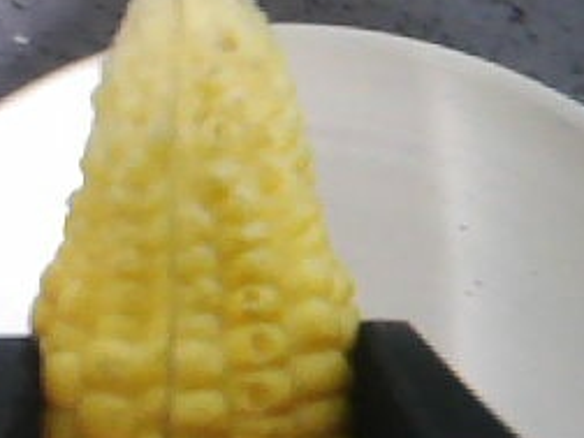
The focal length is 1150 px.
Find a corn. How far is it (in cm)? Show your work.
Position in the image: (193, 316)
Edge pixels: (40, 341), (348, 341)
Span in pixels = 348 - 40 = 308 px
Physical span ≈ 3.0 cm
Distance from the camera = focal length * physical span / span in pixels = 1150 * 3.0 / 308 = 11.2 cm
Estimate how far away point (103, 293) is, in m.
0.107
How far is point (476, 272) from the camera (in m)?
0.202
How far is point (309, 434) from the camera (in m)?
0.105
